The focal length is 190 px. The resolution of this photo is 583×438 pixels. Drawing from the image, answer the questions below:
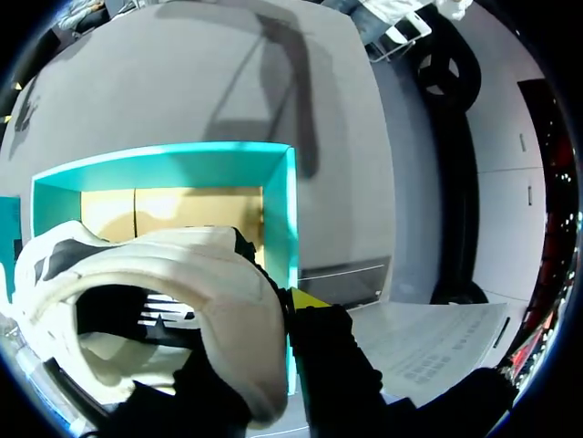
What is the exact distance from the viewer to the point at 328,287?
33.4 cm

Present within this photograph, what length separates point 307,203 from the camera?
0.320 meters

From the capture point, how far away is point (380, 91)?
4.116 feet

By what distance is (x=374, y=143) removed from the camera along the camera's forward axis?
1.168 feet

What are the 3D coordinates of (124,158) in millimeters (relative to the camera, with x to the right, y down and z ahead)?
(-150, -56, 129)

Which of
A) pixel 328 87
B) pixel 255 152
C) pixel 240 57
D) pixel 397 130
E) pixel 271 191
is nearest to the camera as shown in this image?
pixel 255 152

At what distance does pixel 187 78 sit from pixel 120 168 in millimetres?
236

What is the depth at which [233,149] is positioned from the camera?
15.4 cm

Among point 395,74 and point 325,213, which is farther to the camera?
point 395,74

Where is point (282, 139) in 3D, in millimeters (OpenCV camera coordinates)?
(-1, -132, 307)

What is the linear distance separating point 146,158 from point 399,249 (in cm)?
158.5

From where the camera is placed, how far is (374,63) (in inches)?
49.28

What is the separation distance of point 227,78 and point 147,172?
0.232m

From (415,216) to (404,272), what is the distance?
47.3 centimetres

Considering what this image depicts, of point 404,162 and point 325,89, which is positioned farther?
point 404,162

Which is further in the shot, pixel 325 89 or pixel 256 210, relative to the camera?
pixel 325 89

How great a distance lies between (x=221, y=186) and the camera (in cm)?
27.6

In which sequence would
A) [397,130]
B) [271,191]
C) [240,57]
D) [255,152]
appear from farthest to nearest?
[397,130], [240,57], [271,191], [255,152]

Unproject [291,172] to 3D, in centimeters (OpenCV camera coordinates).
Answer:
(0.7, -4.0, 16.7)

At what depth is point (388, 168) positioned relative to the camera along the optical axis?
0.366 metres

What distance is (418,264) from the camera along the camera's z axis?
137.5cm

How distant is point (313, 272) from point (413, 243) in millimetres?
1451

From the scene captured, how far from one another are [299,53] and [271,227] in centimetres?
38.4
